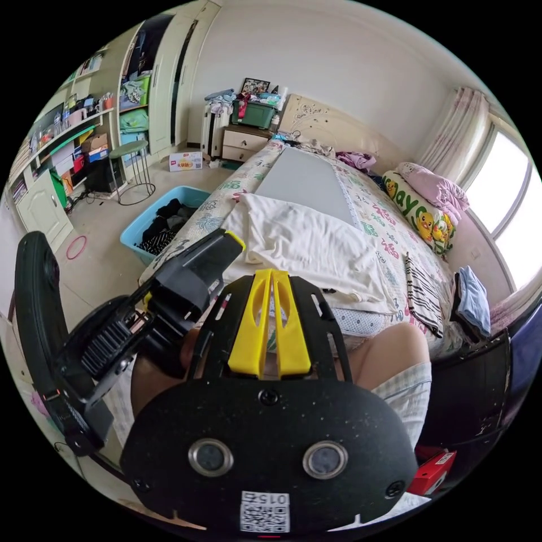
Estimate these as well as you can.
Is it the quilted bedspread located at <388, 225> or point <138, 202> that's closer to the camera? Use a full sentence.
Weighing the quilted bedspread located at <388, 225> against point <138, 202> for camera distance, the nearer is the quilted bedspread located at <388, 225>.
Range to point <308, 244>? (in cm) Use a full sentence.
In camera coordinates, point <308, 244> has a depth of 43 centimetres.
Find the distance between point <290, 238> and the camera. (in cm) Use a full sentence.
Along the camera's viewing axis, point <290, 238> is 40 centimetres out.
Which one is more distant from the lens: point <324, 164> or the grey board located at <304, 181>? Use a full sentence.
When point <324, 164> and the grey board located at <304, 181> are compared by camera distance, the farther is point <324, 164>.
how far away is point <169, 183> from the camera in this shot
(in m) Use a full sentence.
Relative to the camera, point <169, 183> sits at a depth of 1.24 metres.
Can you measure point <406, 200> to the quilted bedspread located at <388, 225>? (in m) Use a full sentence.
The real-world distance between point <406, 200> and the quilted bedspread located at <388, 225> is approximately 0.66 metres.
